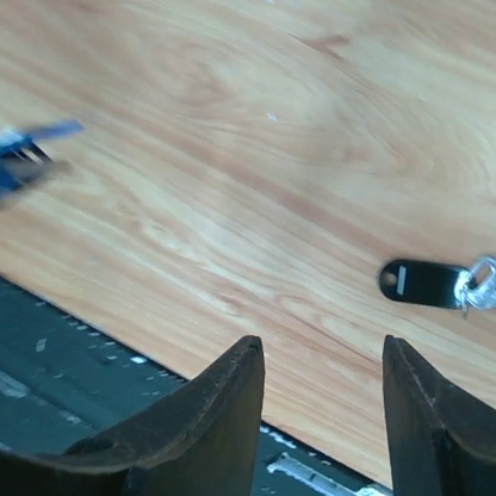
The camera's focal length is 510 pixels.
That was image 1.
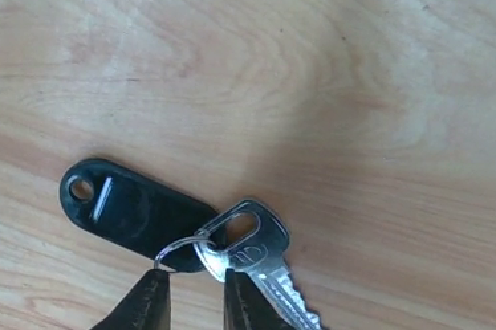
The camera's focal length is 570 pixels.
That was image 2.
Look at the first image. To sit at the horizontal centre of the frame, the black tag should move left.
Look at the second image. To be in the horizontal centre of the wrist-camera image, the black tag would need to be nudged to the right.
